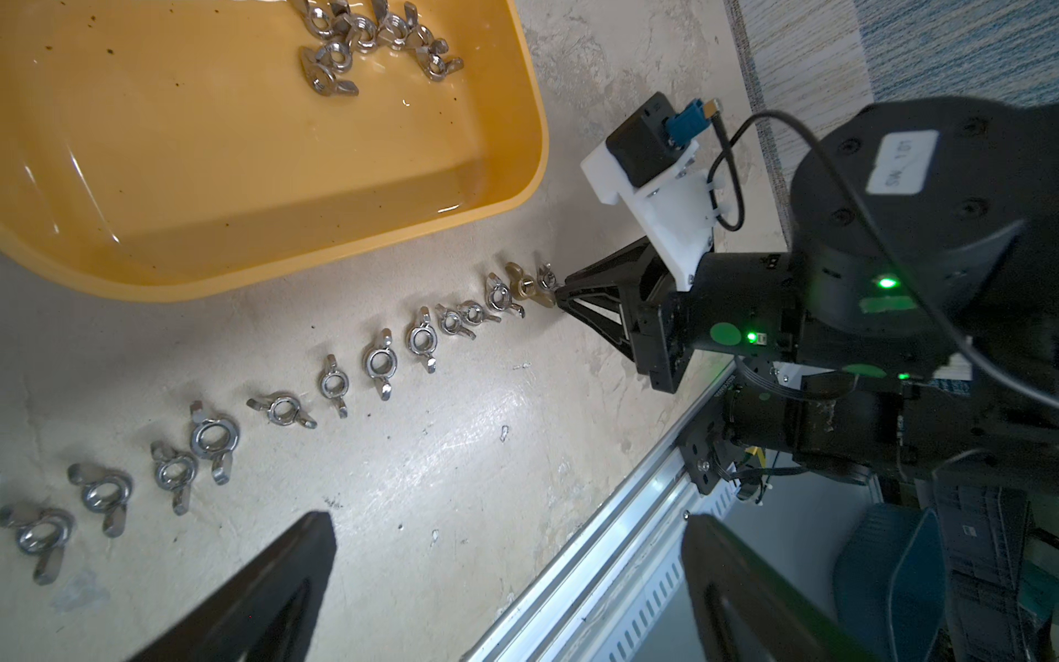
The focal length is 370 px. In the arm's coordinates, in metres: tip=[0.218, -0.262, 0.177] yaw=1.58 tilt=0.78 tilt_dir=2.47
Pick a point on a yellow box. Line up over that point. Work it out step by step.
Yellow box: pixel (189, 180)
Going straight down, the gripper lands at: (375, 433)
Gap right in the picture: about -0.098 m
Gap up in the picture: about 0.128 m
Picture right, in the arm's axes = (cos(yaw), sin(yaw)) = (cos(1.58), sin(1.58)) = (-0.009, 1.000)
Picture up, in the arm's axes = (-sin(yaw), cos(yaw)) = (-1.000, -0.009)
Move = gap right * picture right + gap up * picture up = -0.098 * (-0.009, 1.000) + 0.128 * (-1.000, -0.009) = (-0.127, -0.099) m
Goal = tip + move = (0.218, -0.262) + (-0.127, -0.099) = (0.091, -0.361) m
Distance to move = sqrt((-0.127)^2 + (-0.099)^2) = 0.161 m
Lined up to begin with (within 0.02 m)? 0.161 >= 0.02, so no
